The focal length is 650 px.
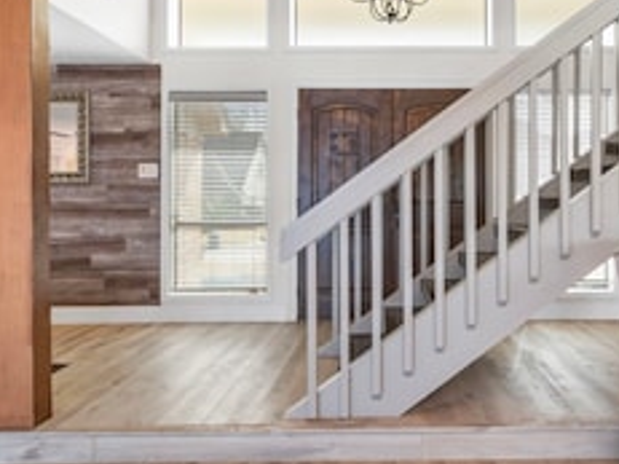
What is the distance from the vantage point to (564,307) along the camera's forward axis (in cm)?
549

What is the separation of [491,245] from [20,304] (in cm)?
232

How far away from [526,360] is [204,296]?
285 cm

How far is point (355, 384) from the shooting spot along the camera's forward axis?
3.05 meters

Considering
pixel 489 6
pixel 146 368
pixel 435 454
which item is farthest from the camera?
pixel 489 6

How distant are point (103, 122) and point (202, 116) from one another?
0.82m

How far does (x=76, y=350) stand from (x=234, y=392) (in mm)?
1745

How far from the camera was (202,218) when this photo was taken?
588 cm

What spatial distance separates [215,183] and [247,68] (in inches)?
41.1

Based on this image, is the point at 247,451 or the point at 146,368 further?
the point at 146,368

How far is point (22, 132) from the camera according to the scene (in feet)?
9.80

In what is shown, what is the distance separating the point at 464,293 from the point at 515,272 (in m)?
0.26

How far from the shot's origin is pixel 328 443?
9.57 feet

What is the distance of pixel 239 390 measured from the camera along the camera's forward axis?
3.69 meters

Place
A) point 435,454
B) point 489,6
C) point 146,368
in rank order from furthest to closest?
1. point 489,6
2. point 146,368
3. point 435,454

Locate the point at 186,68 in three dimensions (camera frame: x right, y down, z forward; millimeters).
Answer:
(-1006, -1433, 5732)

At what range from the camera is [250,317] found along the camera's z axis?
19.0 feet

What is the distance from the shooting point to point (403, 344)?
2.99 meters

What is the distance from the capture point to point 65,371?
4.25 metres

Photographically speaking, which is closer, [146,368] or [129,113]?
[146,368]

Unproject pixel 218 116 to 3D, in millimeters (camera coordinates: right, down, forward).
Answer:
(-740, -1030, 5800)

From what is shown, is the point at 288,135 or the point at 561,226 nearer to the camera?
the point at 561,226

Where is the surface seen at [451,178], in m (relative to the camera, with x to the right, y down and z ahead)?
(1.26, -0.48, 5.46)
